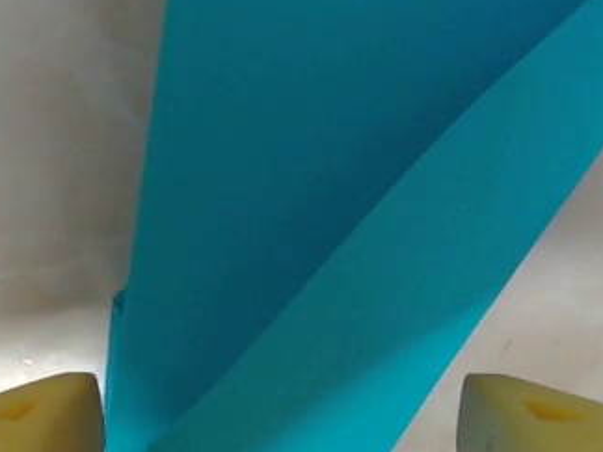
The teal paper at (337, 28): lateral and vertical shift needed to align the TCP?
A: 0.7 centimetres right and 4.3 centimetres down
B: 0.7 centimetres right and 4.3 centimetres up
B
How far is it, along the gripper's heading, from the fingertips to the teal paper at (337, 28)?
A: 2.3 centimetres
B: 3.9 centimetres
A
